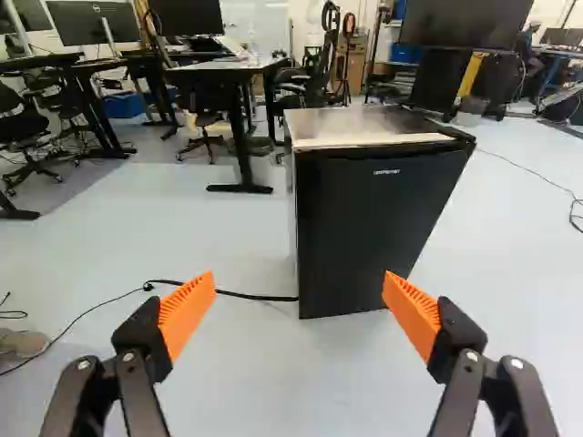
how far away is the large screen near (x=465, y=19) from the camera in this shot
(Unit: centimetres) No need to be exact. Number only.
236
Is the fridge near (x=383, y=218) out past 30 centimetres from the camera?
Yep.
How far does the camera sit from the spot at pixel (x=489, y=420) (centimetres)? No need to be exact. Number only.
69
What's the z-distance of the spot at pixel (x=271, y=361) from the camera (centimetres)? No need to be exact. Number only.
80
